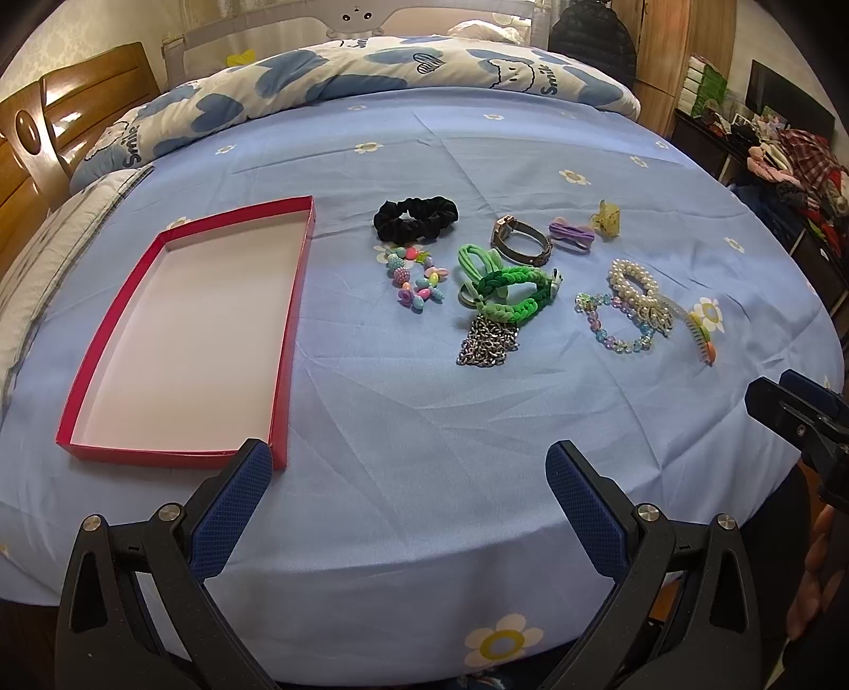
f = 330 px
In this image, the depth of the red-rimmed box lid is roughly 8.3 inches.
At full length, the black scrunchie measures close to 3.3 inches.
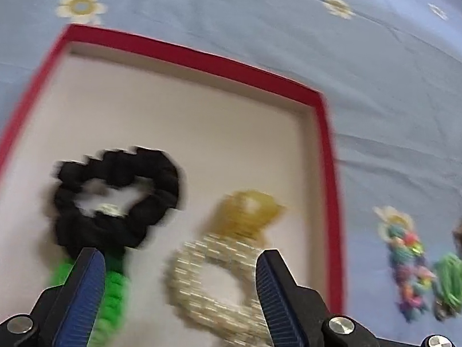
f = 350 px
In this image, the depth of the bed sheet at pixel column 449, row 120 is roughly 13.5 inches.
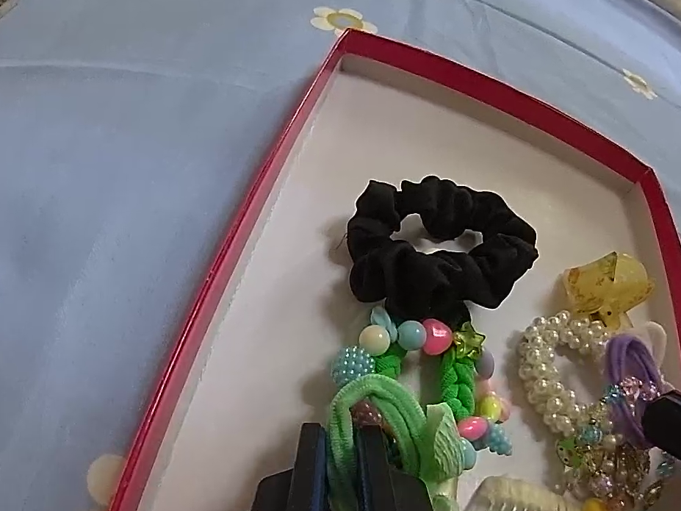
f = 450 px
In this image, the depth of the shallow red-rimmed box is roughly 9.0 inches.
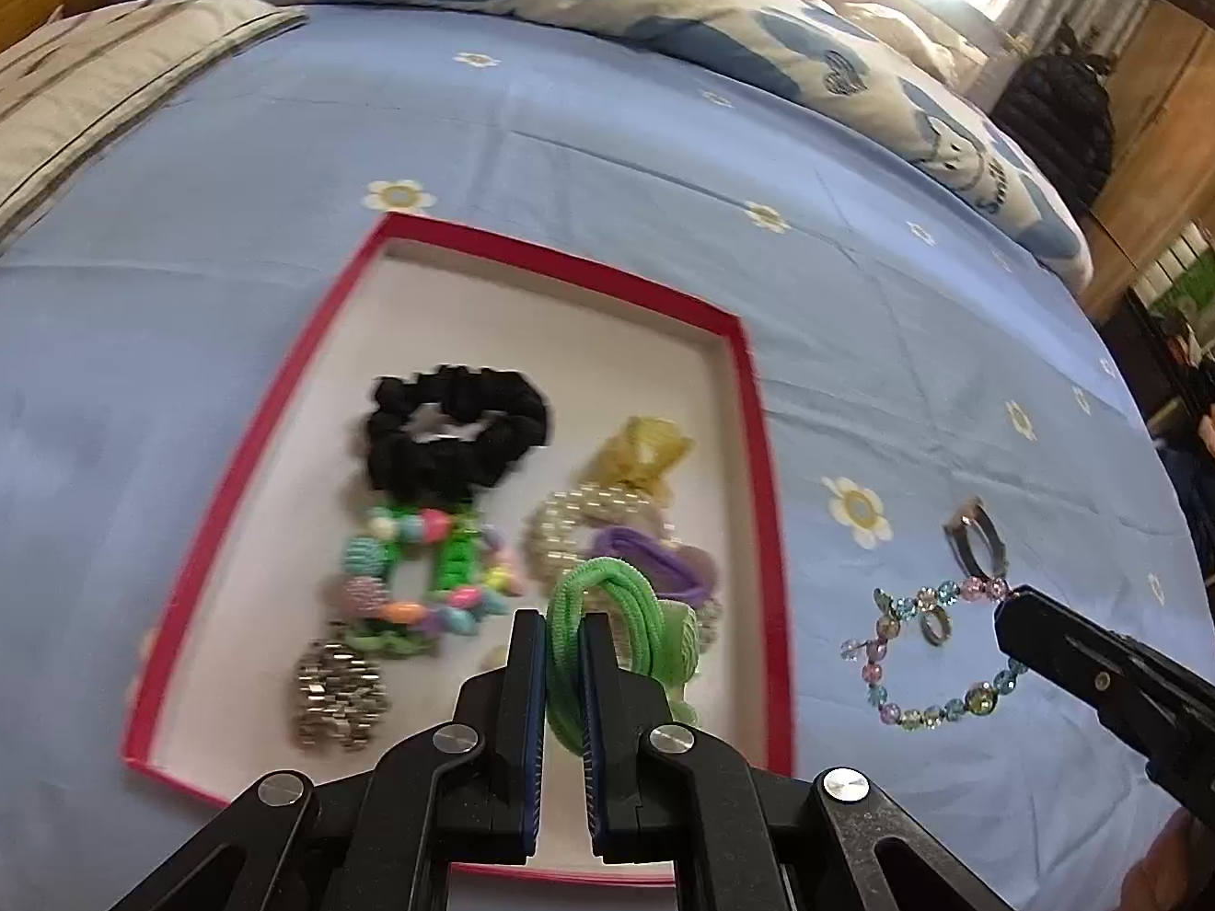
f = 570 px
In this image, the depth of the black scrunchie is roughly 7.7 inches.
